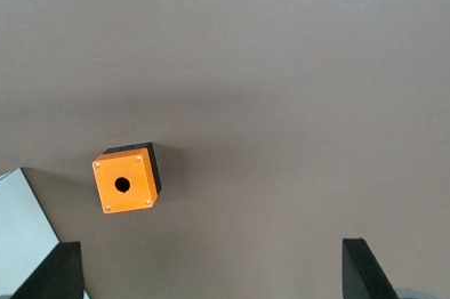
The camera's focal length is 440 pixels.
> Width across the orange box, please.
Approx. 3 inches.
